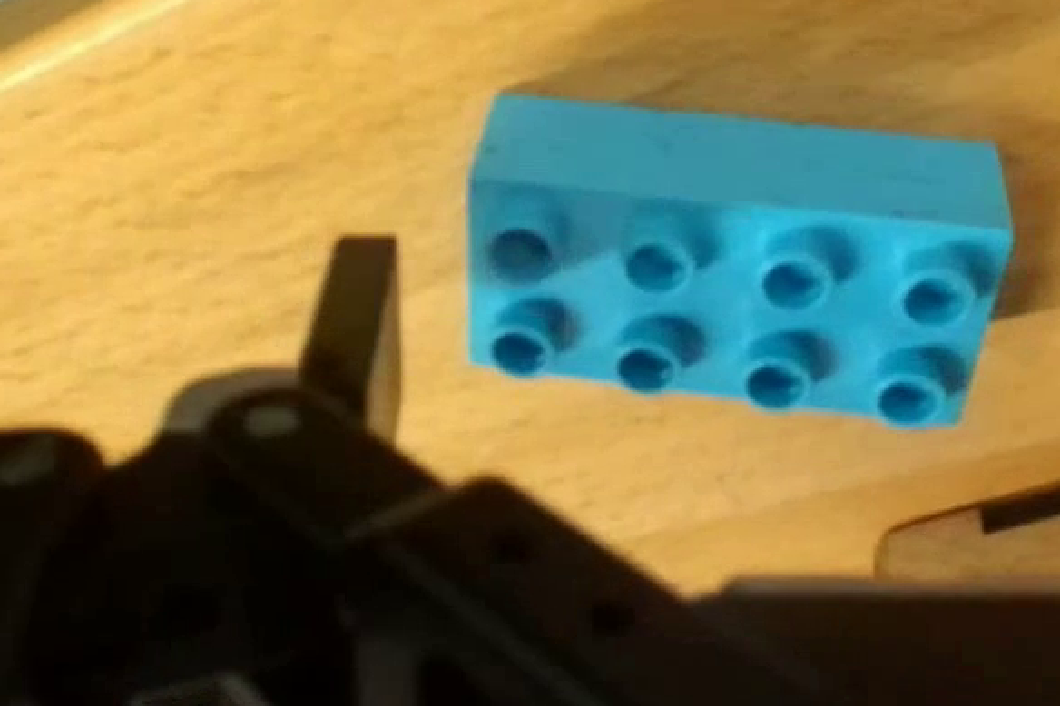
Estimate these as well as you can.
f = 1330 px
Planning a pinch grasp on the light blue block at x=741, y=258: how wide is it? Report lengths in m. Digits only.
0.036

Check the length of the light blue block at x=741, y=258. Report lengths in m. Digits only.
0.065

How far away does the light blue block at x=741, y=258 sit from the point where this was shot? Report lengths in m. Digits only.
0.164

